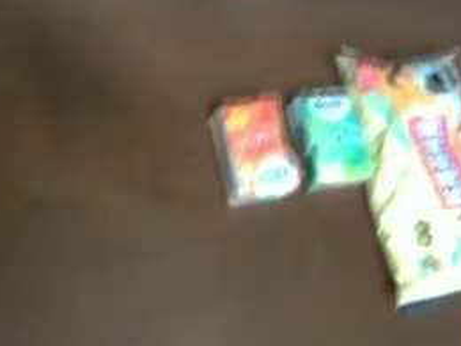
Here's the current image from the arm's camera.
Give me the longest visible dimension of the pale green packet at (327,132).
around 7.9 cm
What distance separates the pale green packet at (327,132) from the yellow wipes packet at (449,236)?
around 12.3 cm
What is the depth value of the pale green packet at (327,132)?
around 46.1 cm
